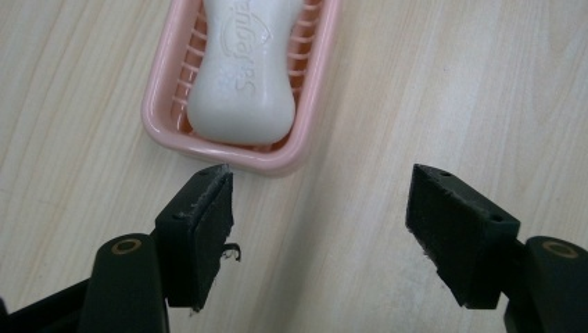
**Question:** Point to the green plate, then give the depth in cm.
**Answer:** This image doesn't seem to have a green plate in it.

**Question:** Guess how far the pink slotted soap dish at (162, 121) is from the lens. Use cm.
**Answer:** 15.3 centimeters

